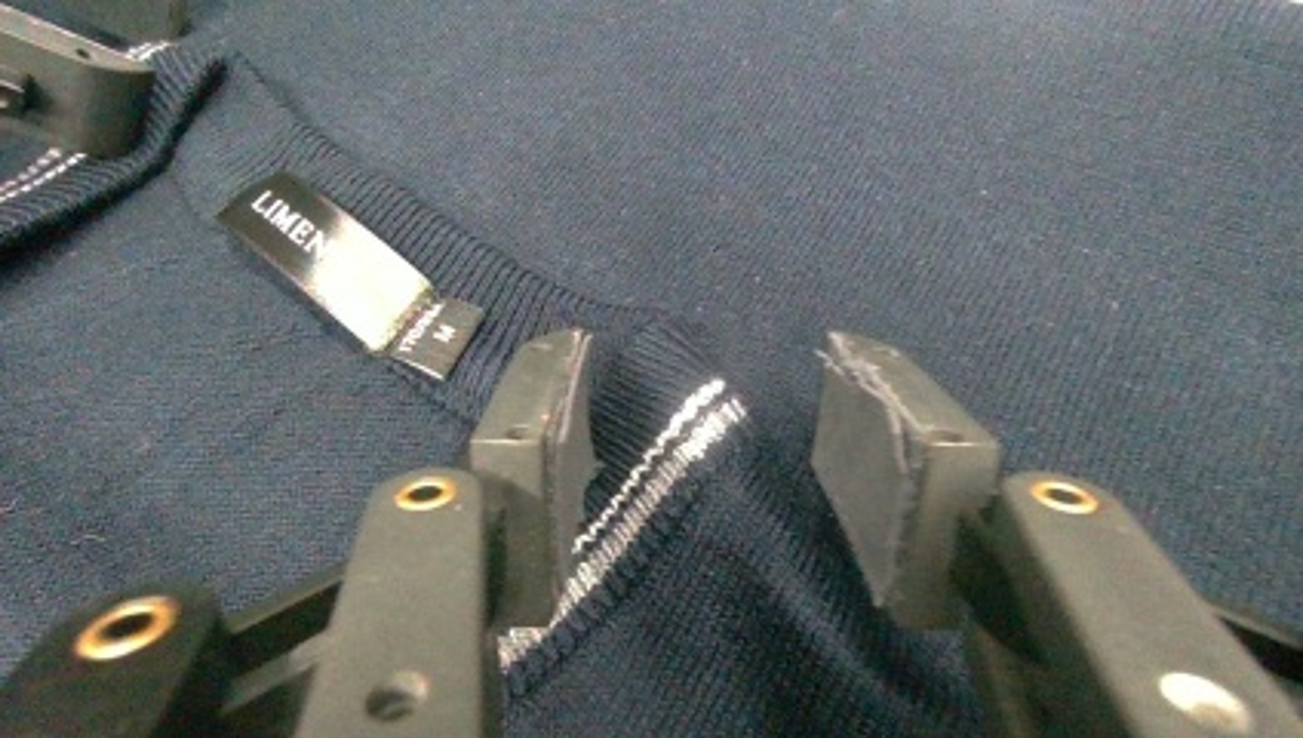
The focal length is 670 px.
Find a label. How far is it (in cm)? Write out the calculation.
Position in the image: (413, 327)
Opposite edges: (322, 309), (375, 237)
Size in the image = sqrt((375 - 322)^2 + (309 - 237)^2) = 89 px
Actual size: about 1.5 cm
Depth = focal length * actual size / size in the image = 670 * 1.5 / 89 = 11.3 cm
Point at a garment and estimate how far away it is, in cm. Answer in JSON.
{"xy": [984, 182], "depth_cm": 11.0}
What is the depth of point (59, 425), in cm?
10.7
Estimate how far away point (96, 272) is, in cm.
13.0
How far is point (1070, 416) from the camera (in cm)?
9.1
